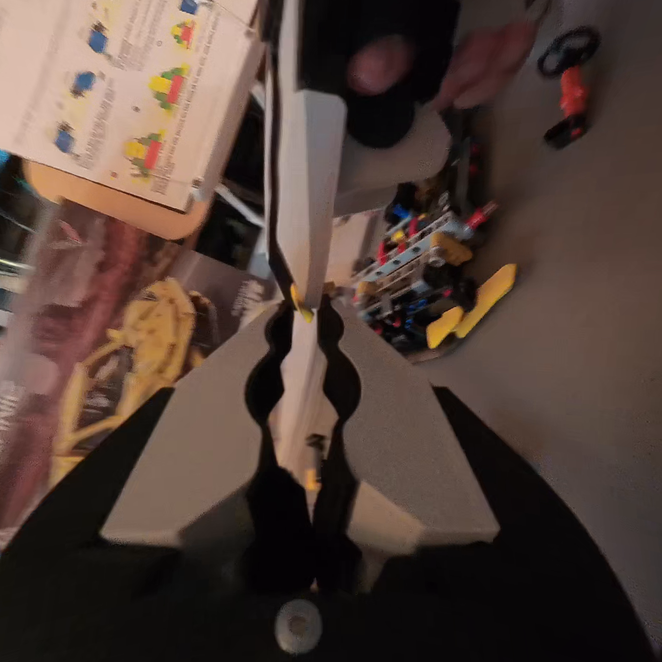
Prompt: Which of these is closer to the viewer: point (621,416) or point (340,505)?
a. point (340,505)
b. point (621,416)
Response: a. point (340,505)

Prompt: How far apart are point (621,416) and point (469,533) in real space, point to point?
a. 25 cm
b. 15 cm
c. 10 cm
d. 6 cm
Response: c. 10 cm

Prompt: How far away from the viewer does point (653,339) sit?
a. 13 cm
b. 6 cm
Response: a. 13 cm

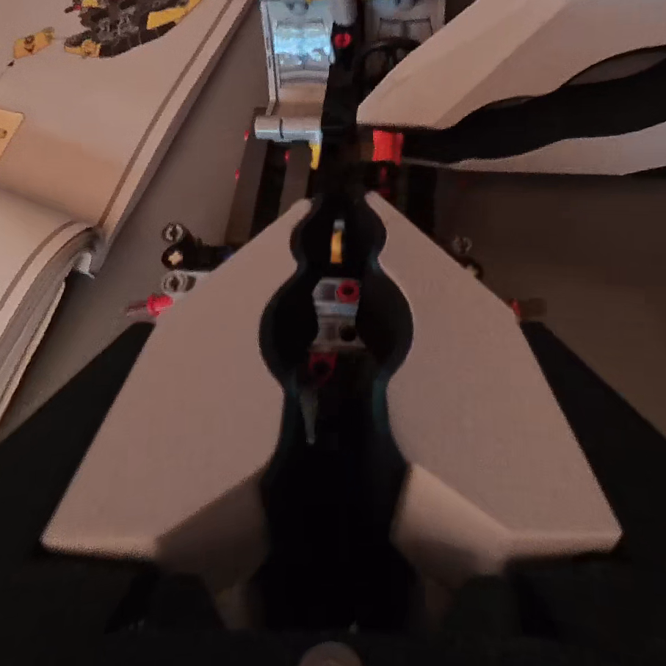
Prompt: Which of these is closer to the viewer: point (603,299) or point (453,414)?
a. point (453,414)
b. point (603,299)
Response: a. point (453,414)

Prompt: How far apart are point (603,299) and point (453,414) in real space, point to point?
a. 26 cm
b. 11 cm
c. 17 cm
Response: b. 11 cm

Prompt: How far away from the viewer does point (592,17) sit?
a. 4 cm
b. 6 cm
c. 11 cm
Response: c. 11 cm

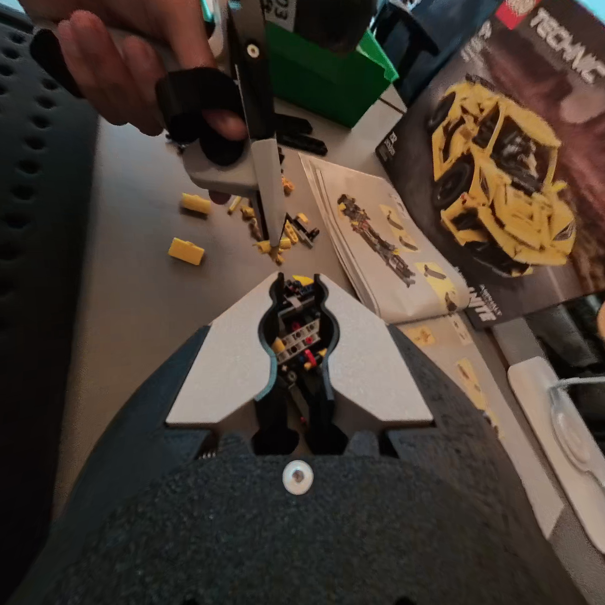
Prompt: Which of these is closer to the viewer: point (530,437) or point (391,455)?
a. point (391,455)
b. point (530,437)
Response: a. point (391,455)

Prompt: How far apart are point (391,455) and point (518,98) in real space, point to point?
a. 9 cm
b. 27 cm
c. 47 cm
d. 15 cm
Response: c. 47 cm

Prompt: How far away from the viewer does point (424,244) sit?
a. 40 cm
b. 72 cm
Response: a. 40 cm

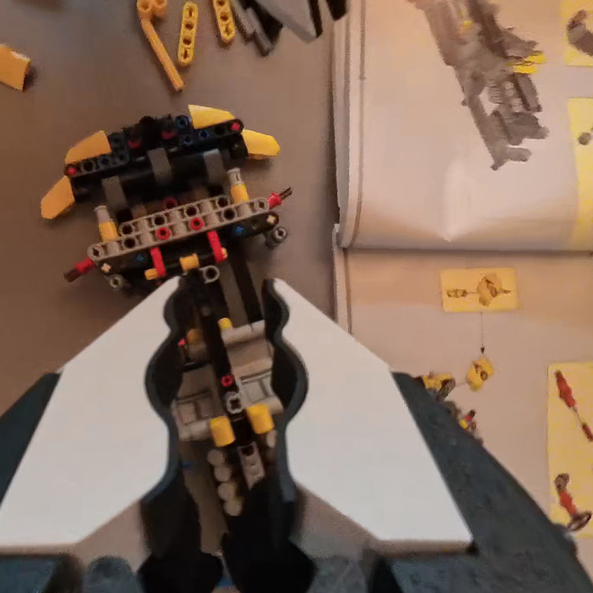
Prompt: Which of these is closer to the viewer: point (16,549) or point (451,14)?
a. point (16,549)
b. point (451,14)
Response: a. point (16,549)

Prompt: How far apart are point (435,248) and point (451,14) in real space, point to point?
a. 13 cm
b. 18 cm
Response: a. 13 cm

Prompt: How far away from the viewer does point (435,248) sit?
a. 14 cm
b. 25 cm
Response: b. 25 cm

